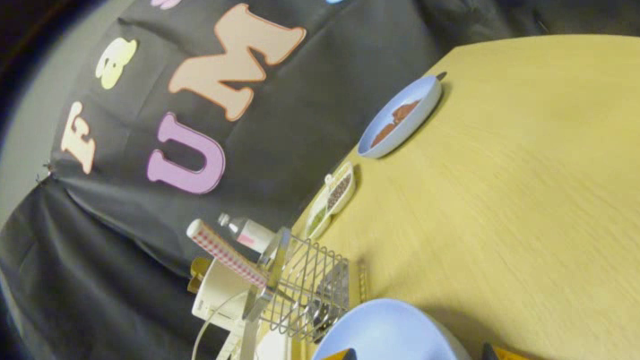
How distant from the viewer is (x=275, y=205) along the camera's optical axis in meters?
1.03

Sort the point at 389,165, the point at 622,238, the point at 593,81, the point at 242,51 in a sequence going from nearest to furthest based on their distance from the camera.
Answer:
1. the point at 622,238
2. the point at 593,81
3. the point at 389,165
4. the point at 242,51

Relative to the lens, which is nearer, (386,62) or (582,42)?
(582,42)

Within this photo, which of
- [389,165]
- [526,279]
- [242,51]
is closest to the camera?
[526,279]

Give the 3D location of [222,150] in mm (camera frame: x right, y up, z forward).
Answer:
(-333, 126, 950)

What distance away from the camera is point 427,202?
270 millimetres

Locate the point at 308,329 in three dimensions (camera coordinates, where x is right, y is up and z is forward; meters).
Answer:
(-0.020, -0.154, 0.242)

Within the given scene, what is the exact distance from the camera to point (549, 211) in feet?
0.45

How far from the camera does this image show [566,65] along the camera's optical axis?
0.20m

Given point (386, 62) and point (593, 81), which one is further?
point (386, 62)

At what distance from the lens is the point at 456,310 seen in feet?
0.51

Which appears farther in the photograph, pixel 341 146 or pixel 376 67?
pixel 341 146

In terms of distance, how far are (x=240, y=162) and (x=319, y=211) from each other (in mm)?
502

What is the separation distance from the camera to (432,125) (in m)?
0.37

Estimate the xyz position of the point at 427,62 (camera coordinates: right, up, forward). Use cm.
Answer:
(24.4, 37.3, 69.3)

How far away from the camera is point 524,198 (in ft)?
0.53

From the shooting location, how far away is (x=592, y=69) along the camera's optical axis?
163mm

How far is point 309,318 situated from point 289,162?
747 mm

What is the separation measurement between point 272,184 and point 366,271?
735mm

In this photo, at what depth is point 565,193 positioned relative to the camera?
133 millimetres

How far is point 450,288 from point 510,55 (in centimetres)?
37.2

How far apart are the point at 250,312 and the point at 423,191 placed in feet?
0.70

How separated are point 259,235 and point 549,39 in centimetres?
66.9
